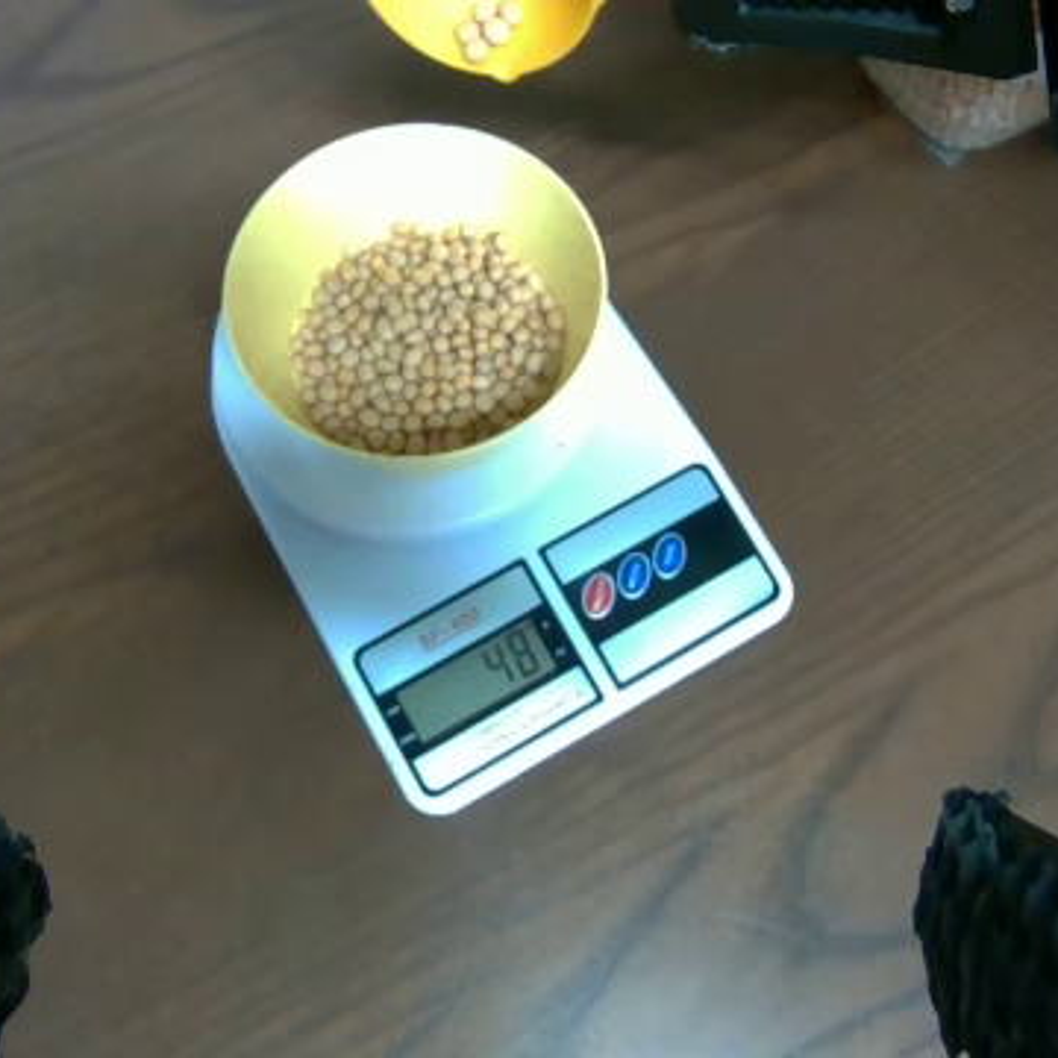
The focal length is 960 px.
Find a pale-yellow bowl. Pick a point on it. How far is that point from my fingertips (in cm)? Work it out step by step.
Where the fingertips would meet: pixel (473, 868), depth ≈ 9.5 cm
Pale-yellow bowl: pixel (433, 174), depth ≈ 32.7 cm
Forward = object depth − fingertip depth = 32.7 − 9.5 = 23.2 cm
Right of the fingertips ≈ -1.6 cm
Down from the fingertips ≈ -15.6 cm
Total distance = √(forward² + right² + down²) = √(23.2² + (-1.6)² + (-15.6)²) = 28.0 cm
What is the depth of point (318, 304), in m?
0.34
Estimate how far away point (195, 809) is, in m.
0.33
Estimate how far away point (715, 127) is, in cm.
41.2
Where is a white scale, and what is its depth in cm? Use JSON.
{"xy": [512, 627], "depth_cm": 32.7}
